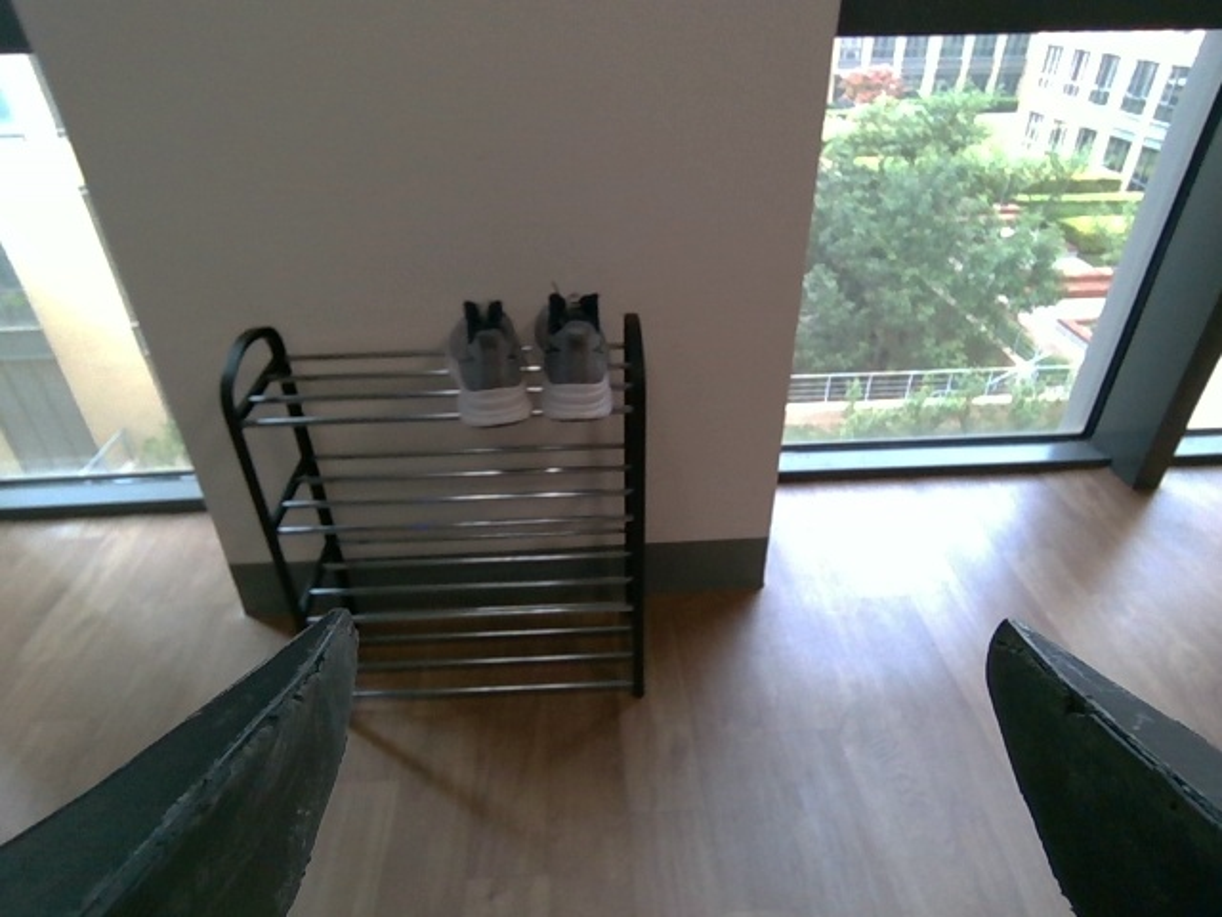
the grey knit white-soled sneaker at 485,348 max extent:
0.133 meters
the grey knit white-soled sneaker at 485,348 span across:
0.079 meters
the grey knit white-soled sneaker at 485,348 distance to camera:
0.799 meters
